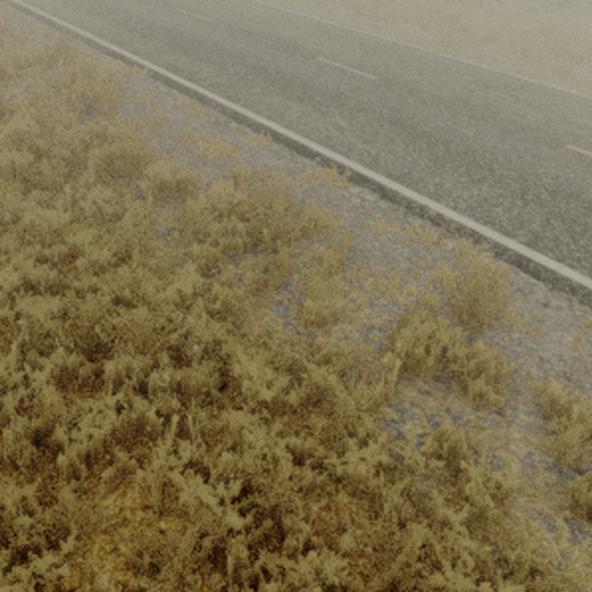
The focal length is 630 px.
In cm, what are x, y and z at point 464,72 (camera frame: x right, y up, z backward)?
(379, 524, -1500)

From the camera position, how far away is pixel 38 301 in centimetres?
629

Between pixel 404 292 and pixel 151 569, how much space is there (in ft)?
13.4

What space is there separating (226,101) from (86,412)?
7.94 m

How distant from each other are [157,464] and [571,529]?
10.3 feet

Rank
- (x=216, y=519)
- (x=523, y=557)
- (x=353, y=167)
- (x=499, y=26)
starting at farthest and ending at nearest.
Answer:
(x=499, y=26) > (x=353, y=167) > (x=523, y=557) > (x=216, y=519)

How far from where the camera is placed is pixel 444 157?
34.8 ft

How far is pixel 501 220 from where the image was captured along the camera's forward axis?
30.0ft

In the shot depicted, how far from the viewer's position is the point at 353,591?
475 centimetres

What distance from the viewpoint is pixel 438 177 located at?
10.0 m

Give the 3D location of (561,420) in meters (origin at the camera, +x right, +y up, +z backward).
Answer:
(2.11, -0.96, -5.98)

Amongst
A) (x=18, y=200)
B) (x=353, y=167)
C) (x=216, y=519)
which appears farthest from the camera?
(x=353, y=167)

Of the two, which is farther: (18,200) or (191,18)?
(191,18)

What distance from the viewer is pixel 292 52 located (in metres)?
14.8

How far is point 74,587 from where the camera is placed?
455 cm

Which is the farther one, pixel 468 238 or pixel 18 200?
pixel 468 238

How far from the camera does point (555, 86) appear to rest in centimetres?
1501

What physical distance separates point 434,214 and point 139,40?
9507 millimetres

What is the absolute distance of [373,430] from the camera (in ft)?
18.8

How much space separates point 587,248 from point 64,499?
704 cm

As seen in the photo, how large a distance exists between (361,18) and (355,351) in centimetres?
1639

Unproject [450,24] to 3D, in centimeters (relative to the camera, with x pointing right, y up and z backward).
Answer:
(420, 759, -1776)

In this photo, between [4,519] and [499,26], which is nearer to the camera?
[4,519]
